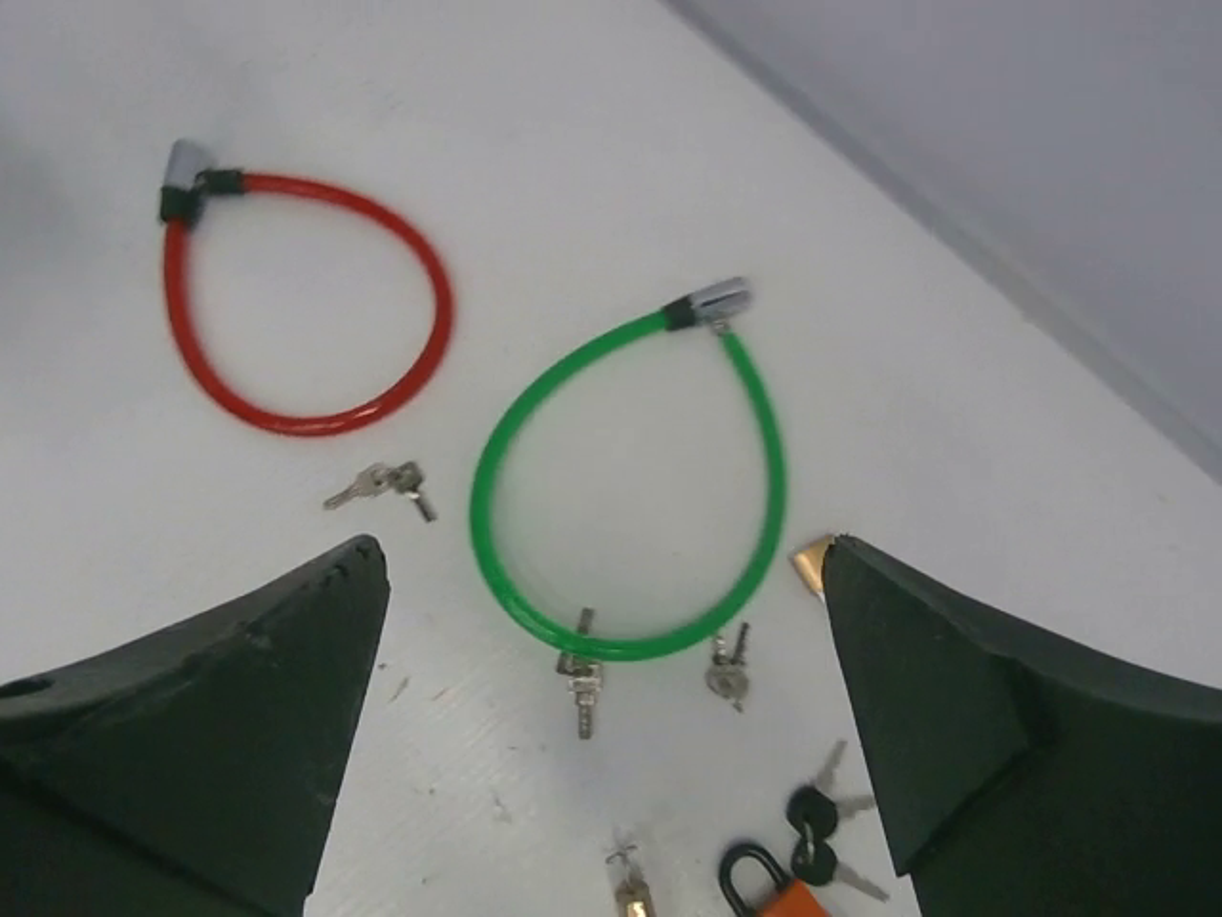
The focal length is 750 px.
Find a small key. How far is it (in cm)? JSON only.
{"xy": [816, 864], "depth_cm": 38.8}
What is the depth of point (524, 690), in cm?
41.6
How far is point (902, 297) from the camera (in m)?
0.509
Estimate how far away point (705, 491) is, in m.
0.458
